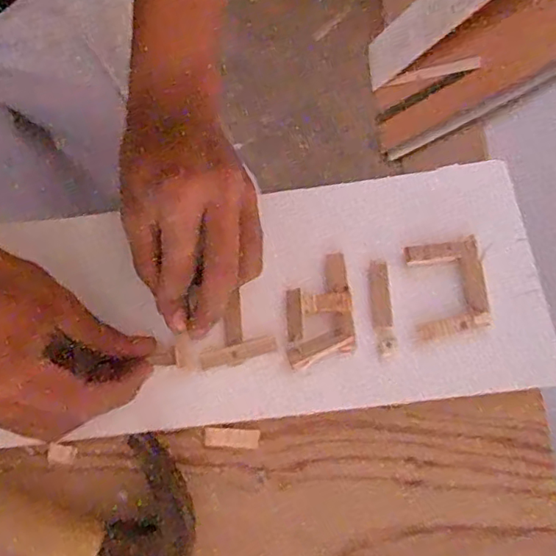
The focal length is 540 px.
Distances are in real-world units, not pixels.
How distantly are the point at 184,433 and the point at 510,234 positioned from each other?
0.24 meters

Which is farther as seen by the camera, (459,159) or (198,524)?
(459,159)

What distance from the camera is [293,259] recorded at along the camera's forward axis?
35.3 cm

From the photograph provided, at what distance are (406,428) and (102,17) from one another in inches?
14.88

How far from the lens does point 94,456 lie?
0.34 metres

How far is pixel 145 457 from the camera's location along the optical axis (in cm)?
33.7

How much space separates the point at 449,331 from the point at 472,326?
1.4cm

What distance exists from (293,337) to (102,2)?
11.82 inches

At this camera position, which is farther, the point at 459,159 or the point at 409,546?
the point at 459,159

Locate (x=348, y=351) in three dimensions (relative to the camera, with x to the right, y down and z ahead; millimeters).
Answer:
(44, 45, 339)

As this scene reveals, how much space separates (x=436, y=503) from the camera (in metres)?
0.33

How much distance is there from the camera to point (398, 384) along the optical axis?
13.14 inches

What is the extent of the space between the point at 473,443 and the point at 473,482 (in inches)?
0.89

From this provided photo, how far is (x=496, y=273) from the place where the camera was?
339 mm

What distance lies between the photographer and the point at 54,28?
1.375 feet

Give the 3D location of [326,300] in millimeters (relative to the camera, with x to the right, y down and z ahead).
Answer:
(30, 14, 345)

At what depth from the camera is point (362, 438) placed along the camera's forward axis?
338 mm

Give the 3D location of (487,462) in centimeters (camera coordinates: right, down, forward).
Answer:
(12.3, 10.8, 32.8)

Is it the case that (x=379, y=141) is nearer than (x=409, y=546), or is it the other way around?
(x=409, y=546)

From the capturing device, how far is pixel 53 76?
17.59 inches

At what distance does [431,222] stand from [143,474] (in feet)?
0.78
